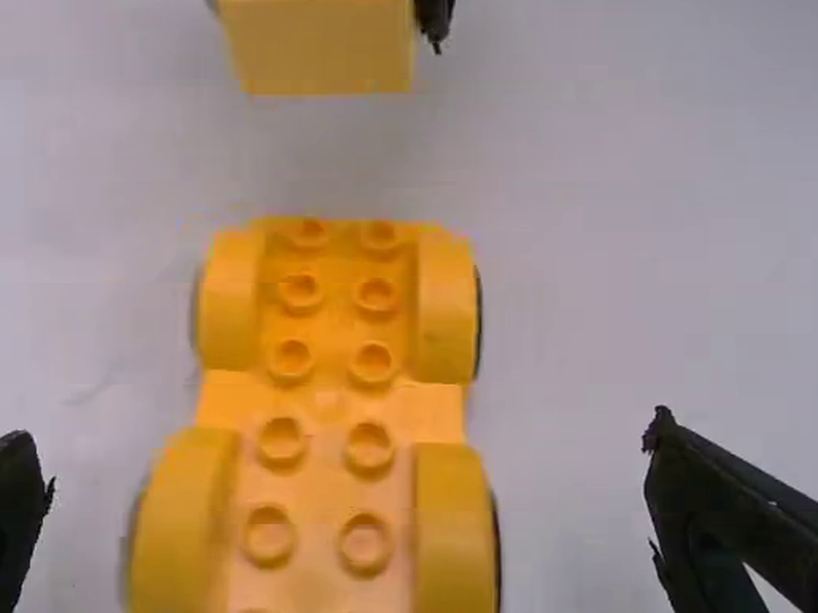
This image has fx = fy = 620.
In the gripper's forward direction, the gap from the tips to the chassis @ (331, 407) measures 0.021 m.
